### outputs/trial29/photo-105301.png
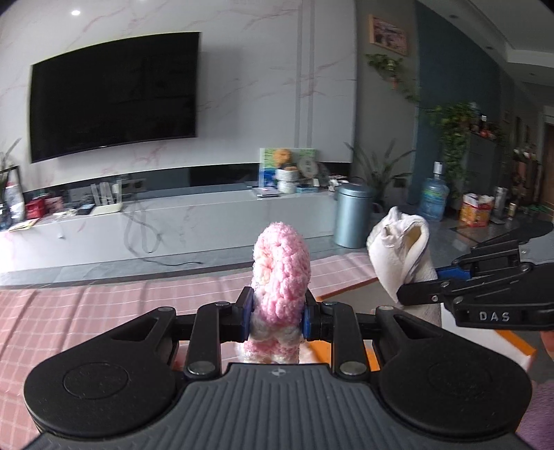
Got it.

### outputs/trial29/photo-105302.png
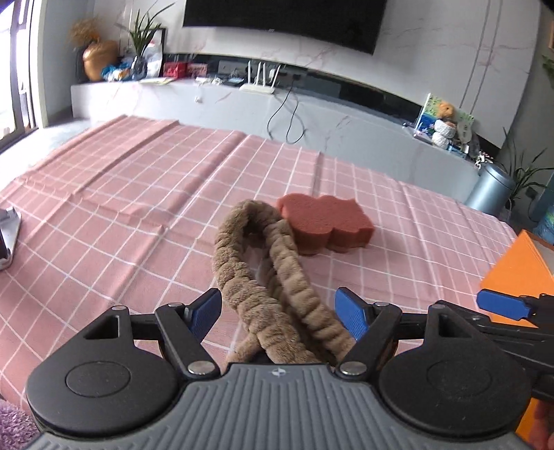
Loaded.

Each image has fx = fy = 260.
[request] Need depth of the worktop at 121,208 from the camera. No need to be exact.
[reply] In this image, the depth of the worktop at 121,208 is roughly 0.3 metres.
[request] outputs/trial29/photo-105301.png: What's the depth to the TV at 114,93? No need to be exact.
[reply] The TV at 114,93 sits 1.1 metres from the camera.
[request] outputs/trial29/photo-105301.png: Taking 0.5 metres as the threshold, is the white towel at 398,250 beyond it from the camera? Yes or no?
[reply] No.
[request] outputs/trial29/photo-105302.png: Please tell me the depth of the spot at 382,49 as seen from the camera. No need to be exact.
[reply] Relative to the camera, the spot at 382,49 sits at a depth of 1.2 metres.
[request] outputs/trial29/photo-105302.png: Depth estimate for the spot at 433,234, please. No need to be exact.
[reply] The spot at 433,234 is at a depth of 0.4 metres.
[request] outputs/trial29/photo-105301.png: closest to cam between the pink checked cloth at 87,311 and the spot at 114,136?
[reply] In the depth comparison of the pink checked cloth at 87,311 and the spot at 114,136, the closer one is the pink checked cloth at 87,311.
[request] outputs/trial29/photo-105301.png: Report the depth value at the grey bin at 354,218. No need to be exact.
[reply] From the lens, the grey bin at 354,218 is about 1.6 metres away.
